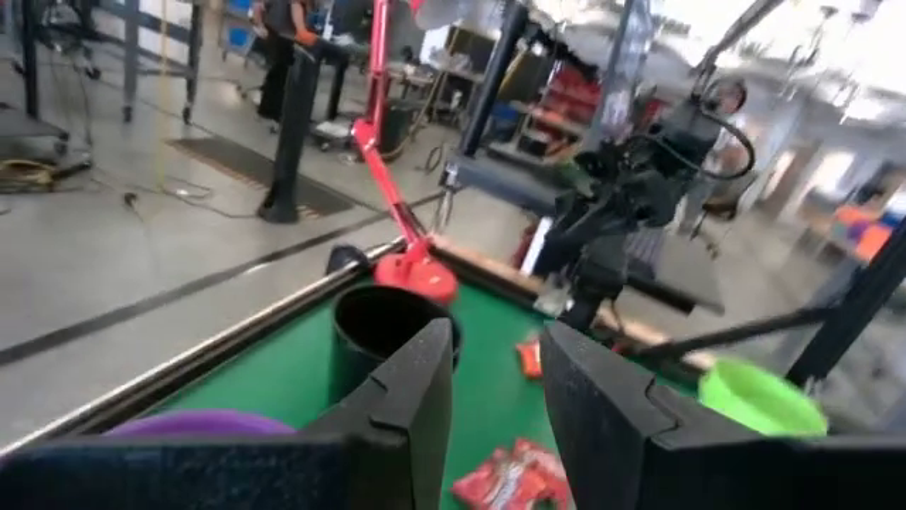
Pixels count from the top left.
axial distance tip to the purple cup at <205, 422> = 5.5 in.
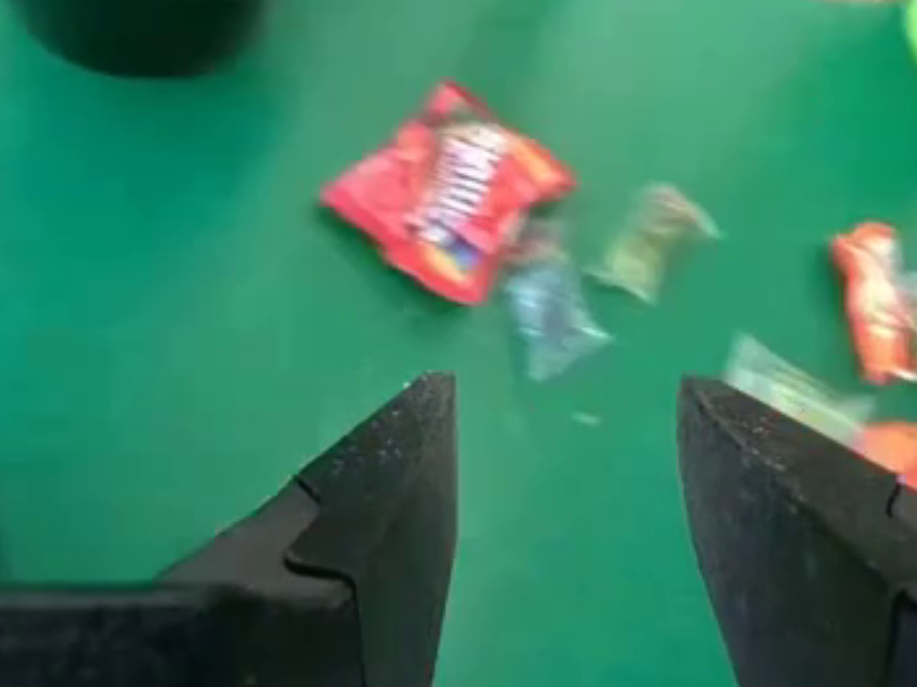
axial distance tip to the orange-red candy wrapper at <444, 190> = 10.1 in.
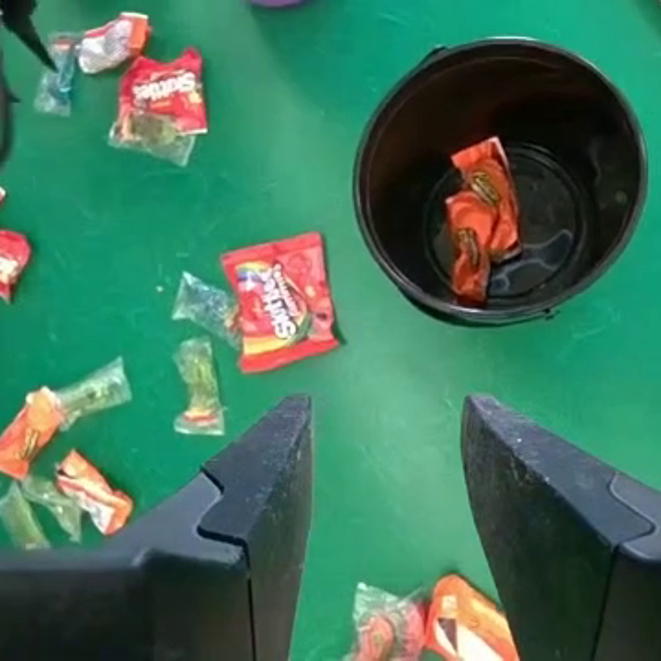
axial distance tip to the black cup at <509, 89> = 10.8 in.
